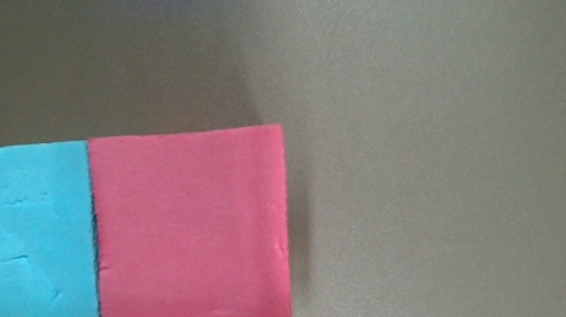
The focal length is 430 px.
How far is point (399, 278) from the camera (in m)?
0.187
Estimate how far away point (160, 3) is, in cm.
18.6
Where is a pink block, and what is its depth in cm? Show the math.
Pixel: (191, 206)
Edges: (99, 235), (286, 223)
Apparent span = √((286 - 99)² + (235 - 223)²) = 187 px
Actual span ≈ 5.7 cm
Distance from the camera = focal length · actual span / apparent span = 430 · 5.7 / 187 = 13.1 cm
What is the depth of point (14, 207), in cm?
12.9
